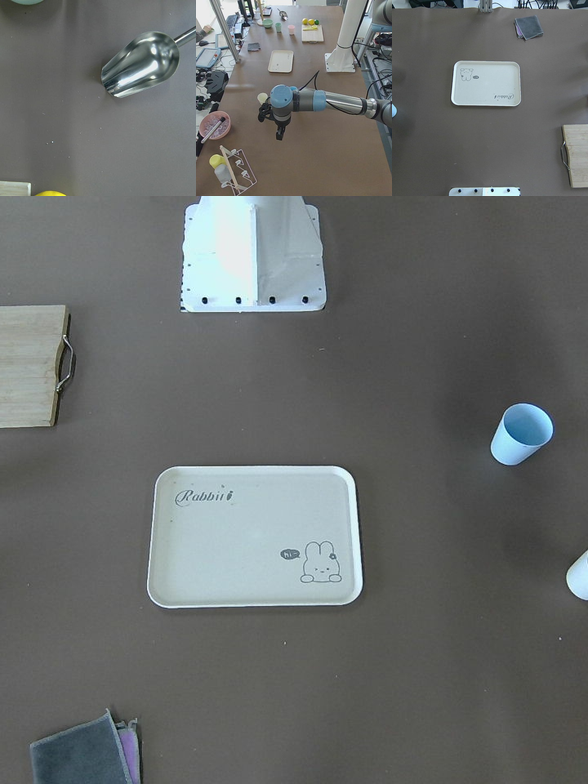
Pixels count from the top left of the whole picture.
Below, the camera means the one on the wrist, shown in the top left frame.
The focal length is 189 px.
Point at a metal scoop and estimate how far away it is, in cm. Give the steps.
Position in the image: (141, 63)
Edges: (144, 33), (174, 72)
Apparent span = sqrt((174 - 144)^2 + (72 - 33)^2) = 49 px
Physical span ≈ 9.1 cm
Distance = focal length * physical span / apparent span = 189 * 9.1 / 49 = 35.1 cm
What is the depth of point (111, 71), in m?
0.367
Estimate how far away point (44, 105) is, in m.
0.391
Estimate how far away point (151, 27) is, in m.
0.390
